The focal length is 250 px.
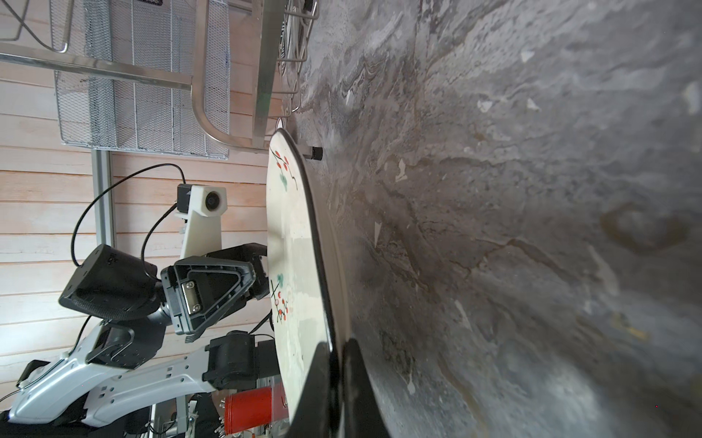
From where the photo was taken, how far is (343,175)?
252 millimetres

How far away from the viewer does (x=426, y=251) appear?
0.449ft

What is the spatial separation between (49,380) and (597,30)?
1.927ft

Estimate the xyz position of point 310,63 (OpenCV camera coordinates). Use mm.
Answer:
(-41, -220, 378)

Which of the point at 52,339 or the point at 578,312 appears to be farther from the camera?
the point at 52,339

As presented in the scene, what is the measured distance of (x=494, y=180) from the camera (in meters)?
0.099

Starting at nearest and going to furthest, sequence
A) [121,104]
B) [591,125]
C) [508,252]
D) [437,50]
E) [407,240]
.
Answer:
[591,125]
[508,252]
[437,50]
[407,240]
[121,104]

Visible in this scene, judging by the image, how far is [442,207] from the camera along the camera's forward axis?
125 millimetres

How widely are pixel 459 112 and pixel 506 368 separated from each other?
0.336 feet

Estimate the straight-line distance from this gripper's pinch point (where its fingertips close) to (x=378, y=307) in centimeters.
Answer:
9.8

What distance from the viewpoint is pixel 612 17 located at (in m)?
0.066

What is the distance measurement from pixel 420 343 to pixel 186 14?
75.0cm

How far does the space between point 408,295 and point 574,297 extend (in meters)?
0.085

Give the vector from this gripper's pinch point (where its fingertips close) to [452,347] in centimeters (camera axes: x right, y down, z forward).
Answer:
(5.6, 0.9, 2.4)

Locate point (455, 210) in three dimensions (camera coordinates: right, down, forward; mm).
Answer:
(57, -3, 118)

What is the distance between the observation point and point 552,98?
8.0 cm

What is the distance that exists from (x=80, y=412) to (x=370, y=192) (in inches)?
22.20

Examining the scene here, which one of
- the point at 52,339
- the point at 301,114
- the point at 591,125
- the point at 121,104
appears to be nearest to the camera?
the point at 591,125

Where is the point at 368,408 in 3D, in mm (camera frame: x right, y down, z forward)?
(8, 46, 63)

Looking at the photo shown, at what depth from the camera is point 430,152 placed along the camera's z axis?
133 millimetres

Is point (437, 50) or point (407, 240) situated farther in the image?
point (407, 240)

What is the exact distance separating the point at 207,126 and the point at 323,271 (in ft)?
0.878

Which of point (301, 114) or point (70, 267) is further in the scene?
point (70, 267)

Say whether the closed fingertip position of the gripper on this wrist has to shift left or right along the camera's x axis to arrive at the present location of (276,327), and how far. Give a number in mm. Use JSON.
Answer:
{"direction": "left", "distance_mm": 52}

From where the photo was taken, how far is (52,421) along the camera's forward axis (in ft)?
1.206

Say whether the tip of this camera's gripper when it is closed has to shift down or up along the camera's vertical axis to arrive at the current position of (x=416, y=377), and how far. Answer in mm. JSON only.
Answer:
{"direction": "down", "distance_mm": 38}

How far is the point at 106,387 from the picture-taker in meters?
0.402
